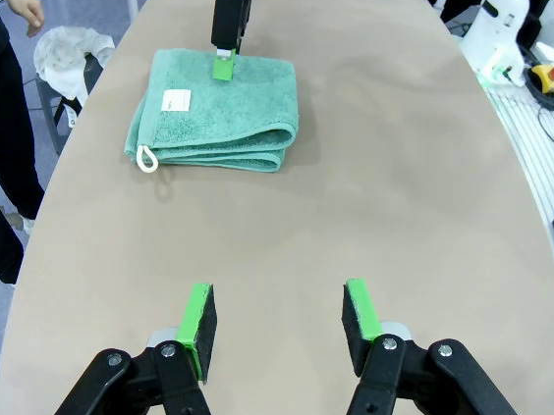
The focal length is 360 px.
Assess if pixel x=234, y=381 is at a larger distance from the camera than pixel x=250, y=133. no
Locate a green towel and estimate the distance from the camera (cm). x=217, y=104, 39 cm
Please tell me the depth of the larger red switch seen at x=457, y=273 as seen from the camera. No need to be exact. not in view
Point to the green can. green can not found
